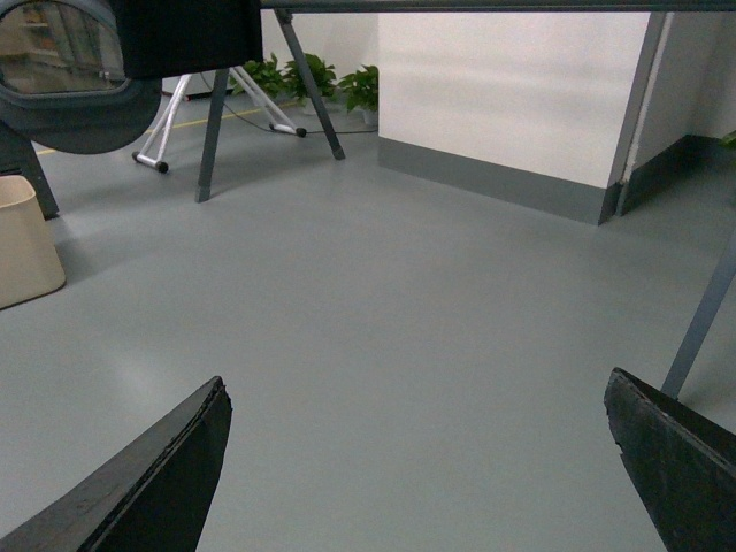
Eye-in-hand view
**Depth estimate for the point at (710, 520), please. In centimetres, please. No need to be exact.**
7cm.

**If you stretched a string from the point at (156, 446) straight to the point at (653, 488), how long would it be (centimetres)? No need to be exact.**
9cm.

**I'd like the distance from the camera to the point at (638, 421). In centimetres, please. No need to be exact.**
9cm.

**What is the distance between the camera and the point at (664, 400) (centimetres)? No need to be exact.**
9cm.

